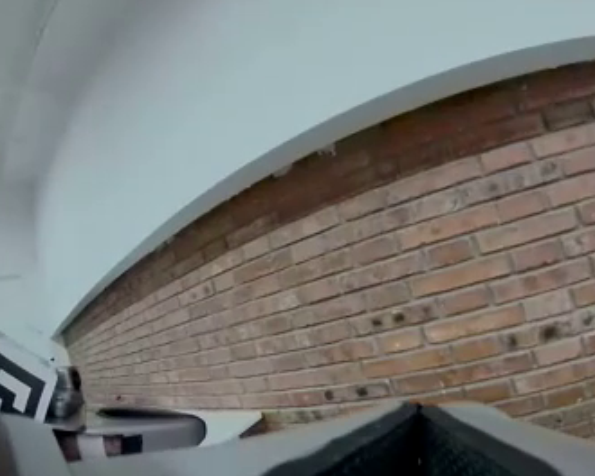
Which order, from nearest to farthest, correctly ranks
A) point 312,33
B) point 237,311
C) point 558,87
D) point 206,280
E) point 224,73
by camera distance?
point 558,87
point 312,33
point 224,73
point 237,311
point 206,280

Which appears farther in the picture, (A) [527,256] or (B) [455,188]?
(B) [455,188]

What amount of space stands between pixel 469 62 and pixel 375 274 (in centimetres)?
51.2

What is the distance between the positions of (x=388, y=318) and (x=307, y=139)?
18.42 inches

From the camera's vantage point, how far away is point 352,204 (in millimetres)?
691

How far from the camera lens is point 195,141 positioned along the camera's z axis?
2.720 ft

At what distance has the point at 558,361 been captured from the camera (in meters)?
0.37

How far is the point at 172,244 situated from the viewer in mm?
1162

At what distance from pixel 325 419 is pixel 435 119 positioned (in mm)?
885

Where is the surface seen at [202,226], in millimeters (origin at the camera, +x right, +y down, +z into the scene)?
(-337, -43, 1040)

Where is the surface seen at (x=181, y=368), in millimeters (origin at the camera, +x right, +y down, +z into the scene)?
(-533, 533, 1167)

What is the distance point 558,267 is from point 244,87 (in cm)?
88.5

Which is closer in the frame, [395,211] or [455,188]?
[455,188]

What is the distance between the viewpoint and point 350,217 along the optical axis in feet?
2.27

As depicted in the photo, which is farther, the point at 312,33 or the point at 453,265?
the point at 312,33

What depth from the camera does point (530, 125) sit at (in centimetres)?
43.7

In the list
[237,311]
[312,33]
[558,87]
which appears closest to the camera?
[558,87]

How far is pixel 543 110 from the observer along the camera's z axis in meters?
0.42

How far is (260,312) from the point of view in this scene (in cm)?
87.1

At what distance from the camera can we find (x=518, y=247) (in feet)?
1.47

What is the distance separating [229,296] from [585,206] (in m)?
1.04

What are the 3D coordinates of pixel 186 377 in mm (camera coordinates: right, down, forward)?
(-508, 566, 1147)

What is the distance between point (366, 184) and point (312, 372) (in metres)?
0.55
